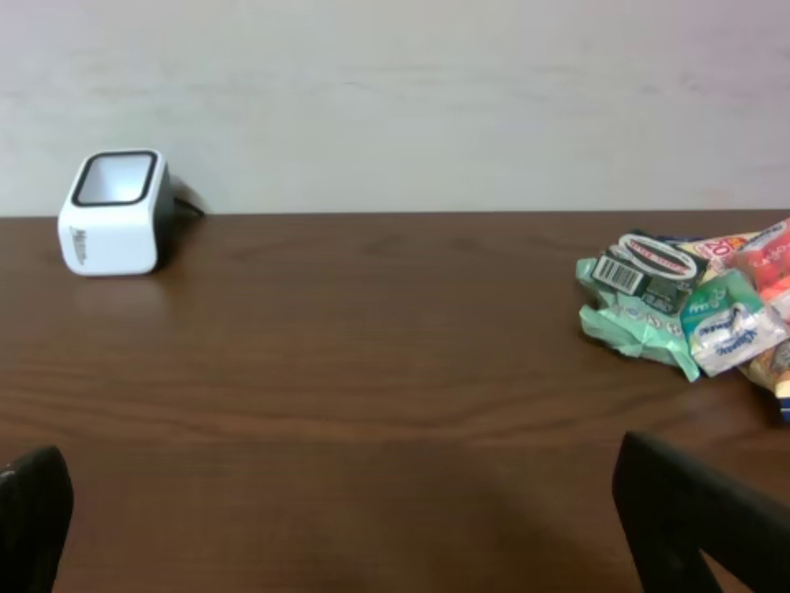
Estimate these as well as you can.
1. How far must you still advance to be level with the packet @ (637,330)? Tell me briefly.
About 25.4 cm along the axis.
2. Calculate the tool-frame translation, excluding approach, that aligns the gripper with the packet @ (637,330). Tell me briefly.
You'd move 21.1 cm right and 10.4 cm down.
